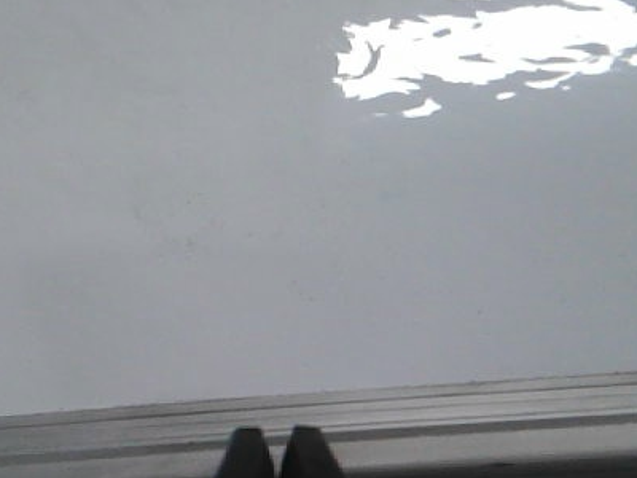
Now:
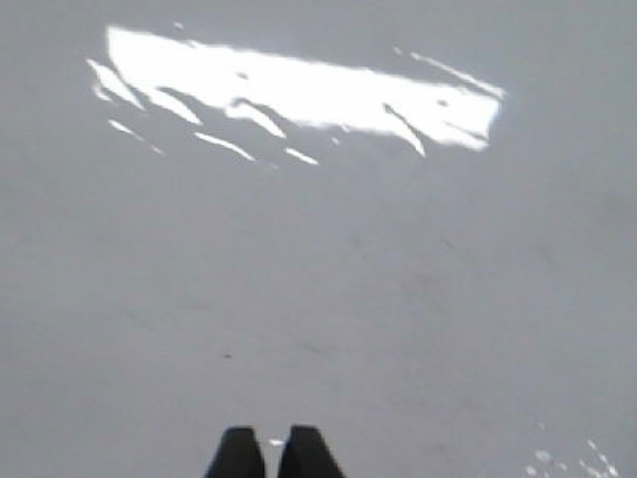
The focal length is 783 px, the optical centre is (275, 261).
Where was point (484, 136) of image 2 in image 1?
out of view
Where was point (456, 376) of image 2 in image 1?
out of view
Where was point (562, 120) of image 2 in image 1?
out of view
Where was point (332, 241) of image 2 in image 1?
out of view
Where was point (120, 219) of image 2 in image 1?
out of view
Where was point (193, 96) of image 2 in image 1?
out of view
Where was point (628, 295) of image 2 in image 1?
out of view
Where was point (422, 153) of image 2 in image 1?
out of view
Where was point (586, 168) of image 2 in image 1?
out of view
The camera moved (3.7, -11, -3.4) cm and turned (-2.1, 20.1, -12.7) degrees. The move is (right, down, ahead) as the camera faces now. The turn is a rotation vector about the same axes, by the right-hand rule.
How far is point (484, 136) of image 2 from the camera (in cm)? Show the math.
Same point in image 1: out of view, so can't triangulate
Estimated depth: about 29.5 cm
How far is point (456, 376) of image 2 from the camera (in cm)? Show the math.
Same point in image 1: out of view, so can't triangulate
Estimated depth: about 27.3 cm
